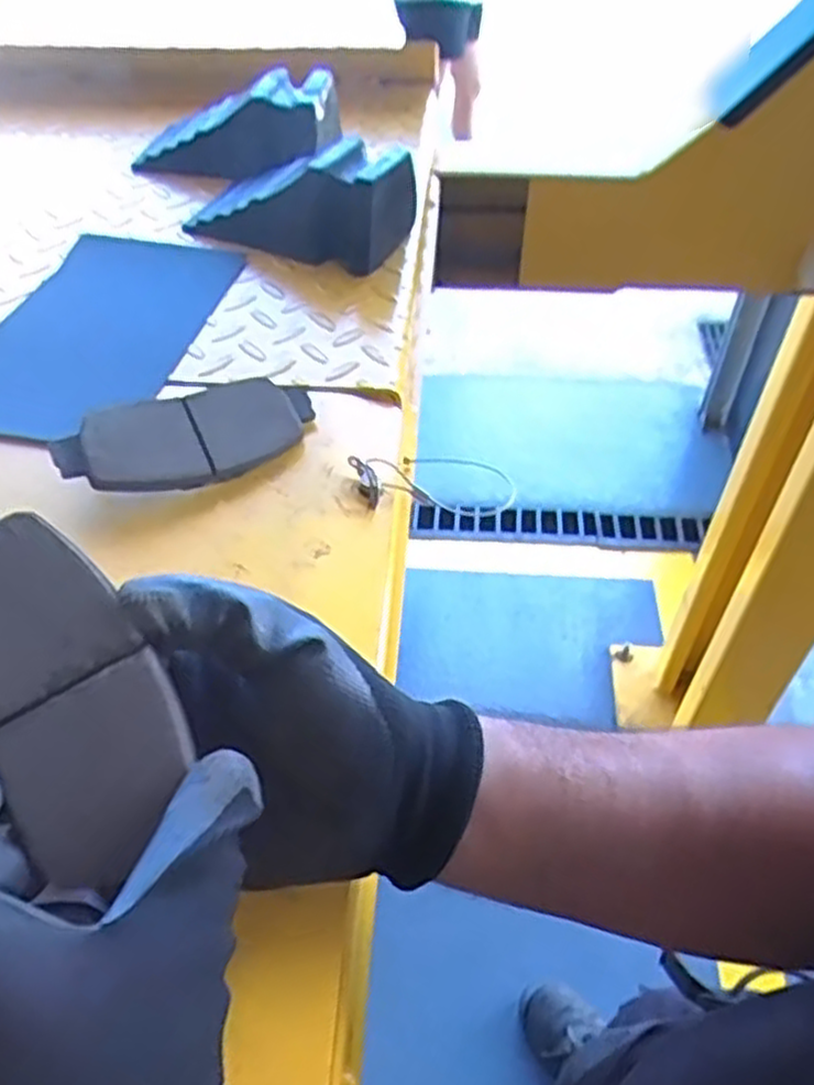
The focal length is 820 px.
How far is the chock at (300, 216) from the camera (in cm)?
62.6
